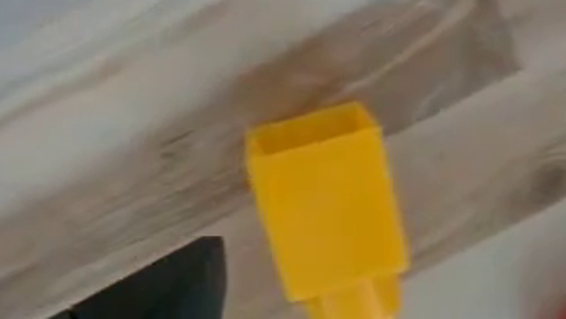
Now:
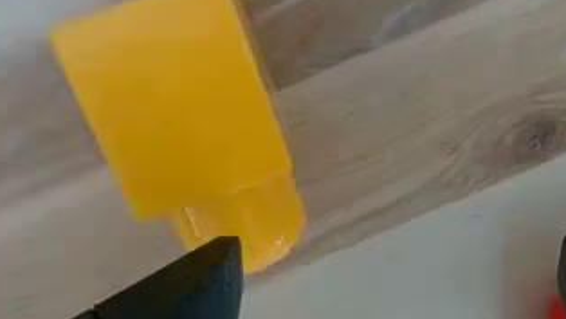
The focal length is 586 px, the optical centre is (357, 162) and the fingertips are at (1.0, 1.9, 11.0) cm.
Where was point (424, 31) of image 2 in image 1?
[454, 107]
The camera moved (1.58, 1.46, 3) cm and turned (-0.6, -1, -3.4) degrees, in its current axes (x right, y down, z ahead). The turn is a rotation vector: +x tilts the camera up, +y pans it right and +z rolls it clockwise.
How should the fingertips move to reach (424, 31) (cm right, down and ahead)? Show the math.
Same point in image 1: (454, 107)
Lens distortion: small
Corrected for the turn = (454, 107) rotated by (0.6, 1, 3.4) degrees = (468, 107)
Shift in y = 107 − 31 = 76 px
Pixels from centre = 107 − 162 = -55 px
Depth = (focal length × move down − pixels from centre × move ahead) / shift = (586 × 1.46 − (-55) × 3) / 76 = (855.56 − (-165)) / 76 = 1020.56 / 76 = 13.4 cm
Right of the camera = (x − centre x) × depth / focal length = (424 − 357) × 13.4 / 586 = 1.5 cm
Down from the camera = (y − centre y) × depth / focal length = (31 − 162) × 13.4 / 586 = -3.0 cm
Offset = (right, down, depth) − fingertips = (1.5, -3.0, 13.4) − (1.0, 1.9, 11.0) = (0.5, -4.9, 2.4) cm
If I closed now, would that point be between the fingertips? no
